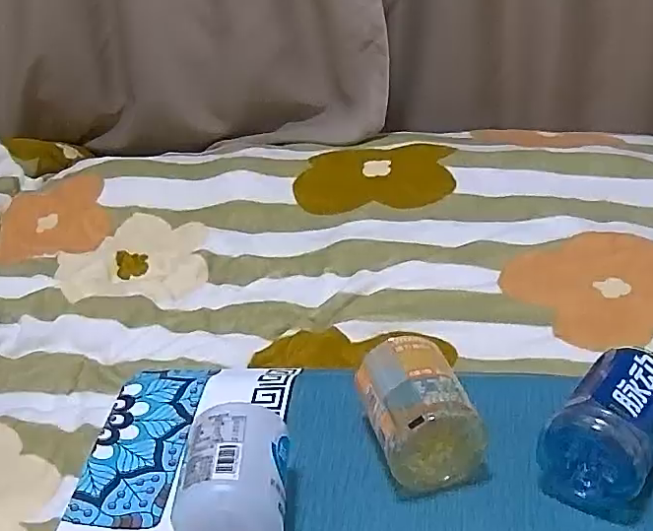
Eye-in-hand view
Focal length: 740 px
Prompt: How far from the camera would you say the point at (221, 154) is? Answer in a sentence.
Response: From the viewpoint of this photo, the point at (221, 154) is 1.380 metres away.

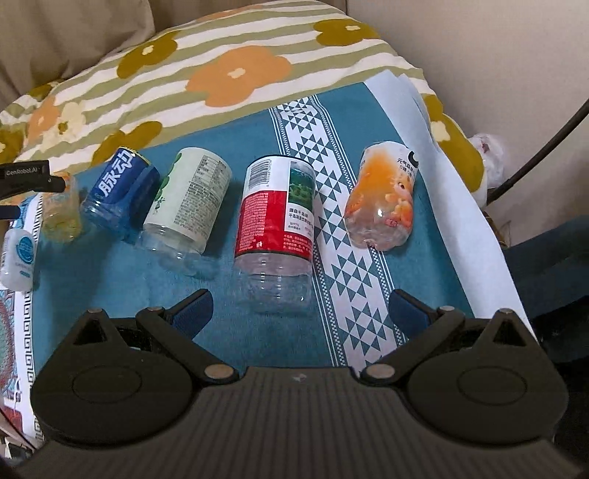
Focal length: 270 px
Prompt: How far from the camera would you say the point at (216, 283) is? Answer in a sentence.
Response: From the viewpoint of this photo, the point at (216, 283) is 0.239 metres away.

